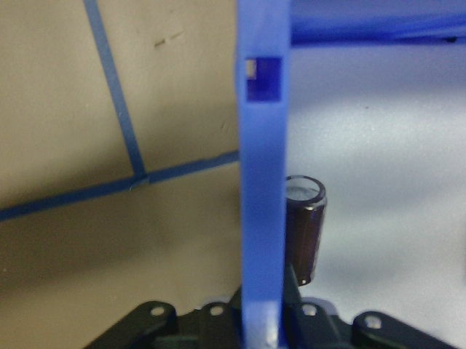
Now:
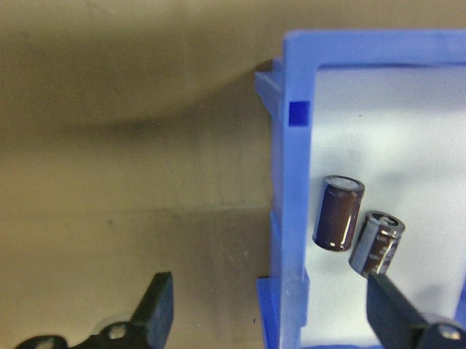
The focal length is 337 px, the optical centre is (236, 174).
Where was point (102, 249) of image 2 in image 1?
out of view
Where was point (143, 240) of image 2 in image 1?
out of view
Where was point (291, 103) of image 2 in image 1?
moved
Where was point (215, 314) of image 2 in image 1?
out of view
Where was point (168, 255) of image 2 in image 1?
out of view
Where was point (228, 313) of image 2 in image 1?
out of view
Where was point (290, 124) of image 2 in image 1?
moved
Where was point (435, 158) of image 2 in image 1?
out of view
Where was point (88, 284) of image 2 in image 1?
out of view
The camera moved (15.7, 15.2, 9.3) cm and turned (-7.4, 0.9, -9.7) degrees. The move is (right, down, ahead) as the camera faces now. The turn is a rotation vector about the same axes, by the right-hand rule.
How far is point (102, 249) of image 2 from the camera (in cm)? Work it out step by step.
Same point in image 1: out of view, so can't triangulate
Depth by eye: about 30.0 cm
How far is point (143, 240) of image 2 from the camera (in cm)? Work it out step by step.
Same point in image 1: out of view, so can't triangulate
Depth by eye: about 29.8 cm
